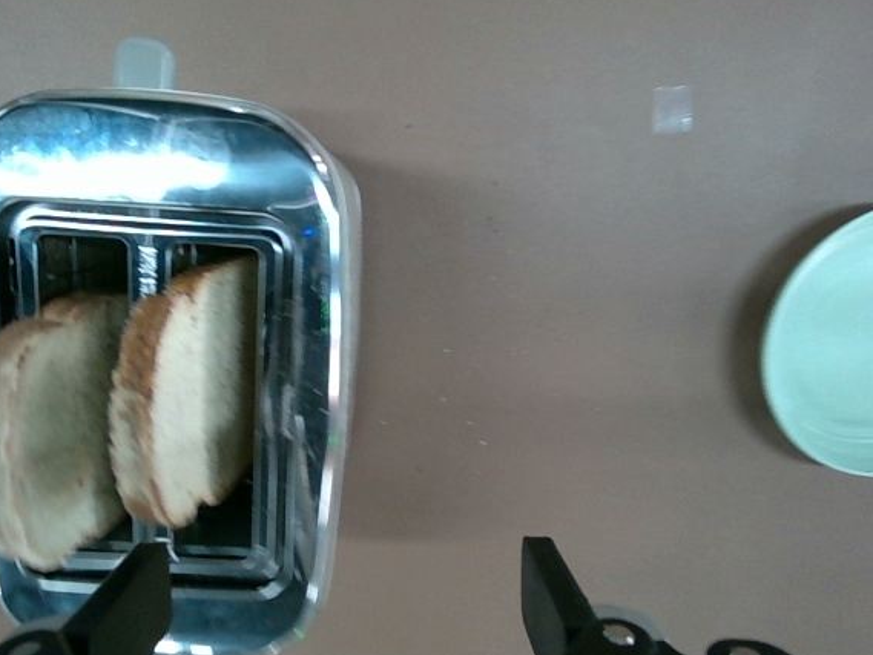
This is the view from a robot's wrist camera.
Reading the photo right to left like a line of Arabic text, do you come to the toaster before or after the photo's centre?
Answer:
after
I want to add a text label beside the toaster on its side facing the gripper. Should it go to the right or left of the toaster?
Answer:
right
